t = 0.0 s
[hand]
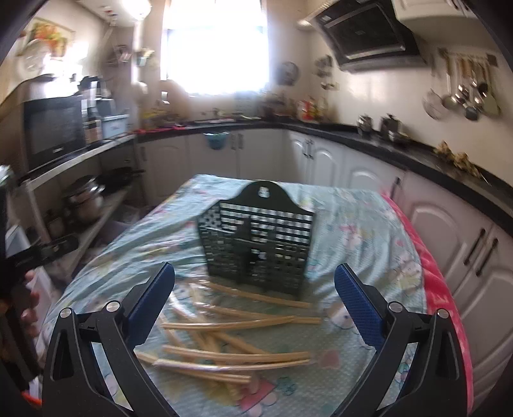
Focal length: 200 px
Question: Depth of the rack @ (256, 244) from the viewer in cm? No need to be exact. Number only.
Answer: 27

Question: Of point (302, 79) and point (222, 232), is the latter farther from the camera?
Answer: No

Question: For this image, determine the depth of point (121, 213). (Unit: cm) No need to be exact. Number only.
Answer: 111

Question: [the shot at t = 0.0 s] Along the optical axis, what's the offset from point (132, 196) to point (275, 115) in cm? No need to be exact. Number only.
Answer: 34

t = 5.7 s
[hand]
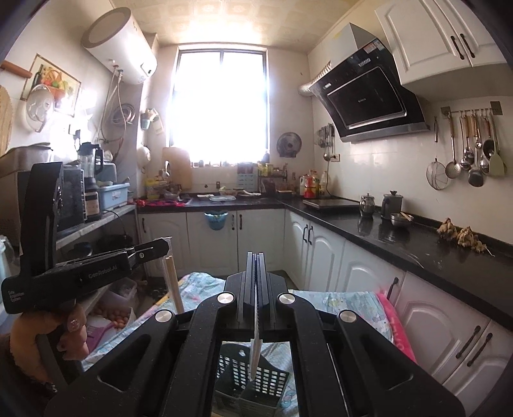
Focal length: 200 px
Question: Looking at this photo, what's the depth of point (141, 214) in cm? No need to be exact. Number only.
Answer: 142

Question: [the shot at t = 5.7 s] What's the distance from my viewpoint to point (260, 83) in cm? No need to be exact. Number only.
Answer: 203

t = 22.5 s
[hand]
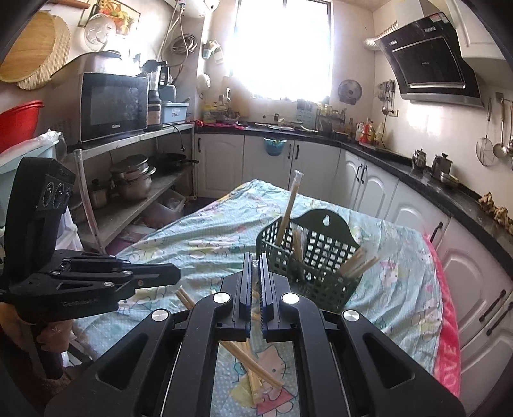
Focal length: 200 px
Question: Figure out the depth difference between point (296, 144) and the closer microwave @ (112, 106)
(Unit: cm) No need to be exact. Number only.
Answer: 98

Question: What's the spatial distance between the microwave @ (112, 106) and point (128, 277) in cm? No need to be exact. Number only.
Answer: 77

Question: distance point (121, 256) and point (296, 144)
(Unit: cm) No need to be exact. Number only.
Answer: 146

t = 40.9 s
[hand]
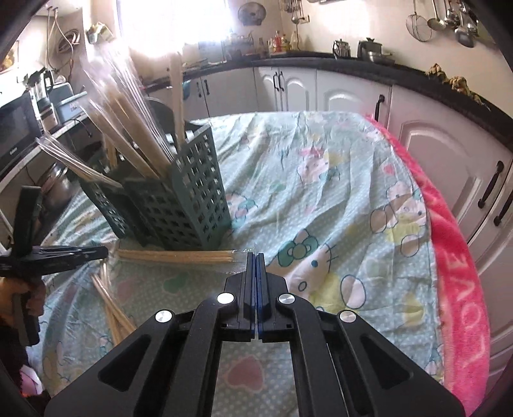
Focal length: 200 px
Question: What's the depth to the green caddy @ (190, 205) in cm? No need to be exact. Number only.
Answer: 15

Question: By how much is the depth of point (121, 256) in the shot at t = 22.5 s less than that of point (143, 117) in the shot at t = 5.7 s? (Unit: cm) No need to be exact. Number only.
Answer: 119

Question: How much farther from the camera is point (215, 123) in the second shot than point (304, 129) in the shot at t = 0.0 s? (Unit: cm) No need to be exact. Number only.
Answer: 79

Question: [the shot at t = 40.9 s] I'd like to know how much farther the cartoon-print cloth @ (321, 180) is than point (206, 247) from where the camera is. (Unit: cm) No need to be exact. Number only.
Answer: 8

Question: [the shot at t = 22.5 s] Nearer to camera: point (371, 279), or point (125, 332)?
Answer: point (125, 332)

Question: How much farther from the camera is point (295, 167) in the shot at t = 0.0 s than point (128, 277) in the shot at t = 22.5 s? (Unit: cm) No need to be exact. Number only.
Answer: 138

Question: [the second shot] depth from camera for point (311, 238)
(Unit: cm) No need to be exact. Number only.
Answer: 123

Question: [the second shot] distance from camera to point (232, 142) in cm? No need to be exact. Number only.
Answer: 206

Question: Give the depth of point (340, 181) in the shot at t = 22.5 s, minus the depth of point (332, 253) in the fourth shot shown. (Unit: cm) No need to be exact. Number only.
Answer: 135

